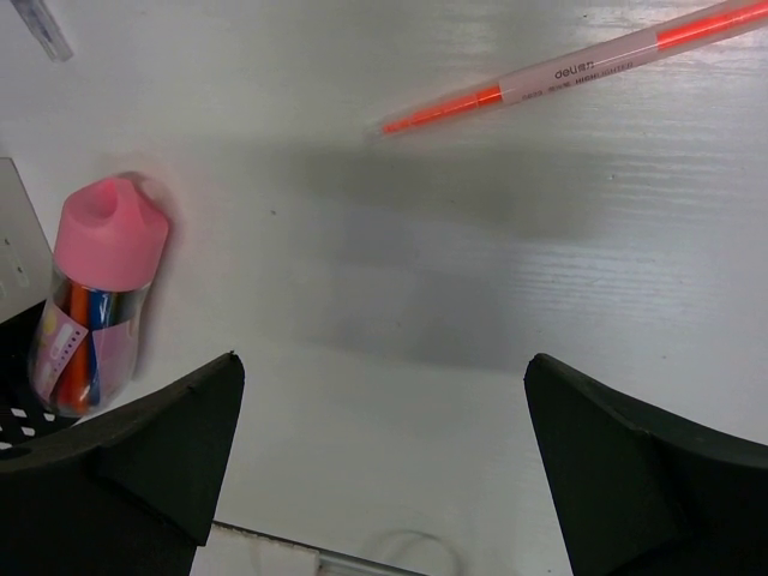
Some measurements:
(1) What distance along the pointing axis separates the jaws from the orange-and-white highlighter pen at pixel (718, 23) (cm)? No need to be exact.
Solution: around 7 cm
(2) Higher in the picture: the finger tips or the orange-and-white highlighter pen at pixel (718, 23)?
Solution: the orange-and-white highlighter pen at pixel (718, 23)
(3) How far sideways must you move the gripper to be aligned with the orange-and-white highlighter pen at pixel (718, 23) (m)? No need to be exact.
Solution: right 0.10 m
